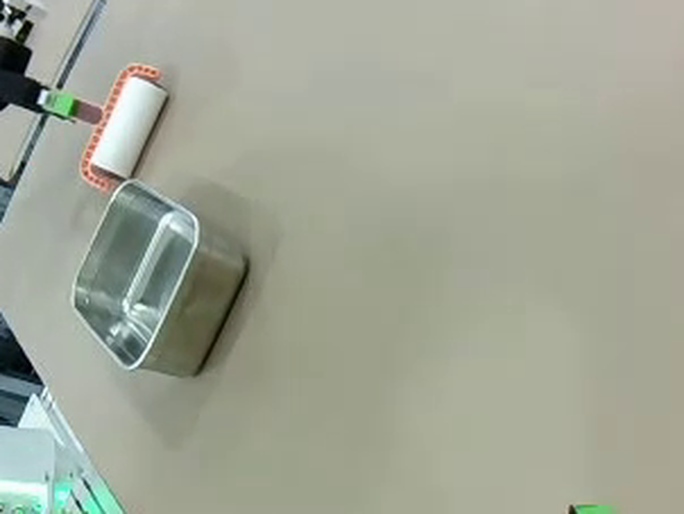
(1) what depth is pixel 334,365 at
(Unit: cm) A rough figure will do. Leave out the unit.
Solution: 52
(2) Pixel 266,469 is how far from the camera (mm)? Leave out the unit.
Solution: 527
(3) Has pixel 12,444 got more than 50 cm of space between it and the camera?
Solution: Yep.
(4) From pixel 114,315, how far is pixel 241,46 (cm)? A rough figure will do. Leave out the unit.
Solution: 28
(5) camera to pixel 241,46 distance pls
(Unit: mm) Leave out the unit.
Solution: 776
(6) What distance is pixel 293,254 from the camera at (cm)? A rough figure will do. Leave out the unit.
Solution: 59
